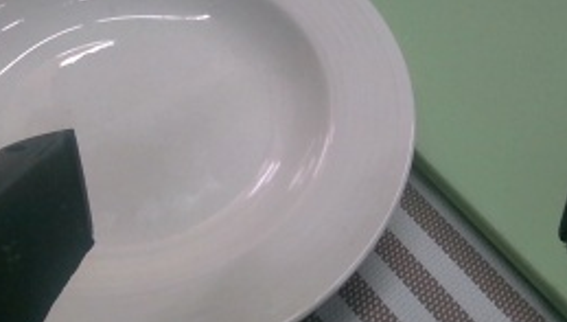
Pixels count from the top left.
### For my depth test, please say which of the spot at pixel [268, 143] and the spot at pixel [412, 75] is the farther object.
spot at pixel [412, 75]

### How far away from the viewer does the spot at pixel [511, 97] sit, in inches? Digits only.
9.1

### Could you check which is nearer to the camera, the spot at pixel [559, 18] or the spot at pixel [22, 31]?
spot at pixel [22, 31]

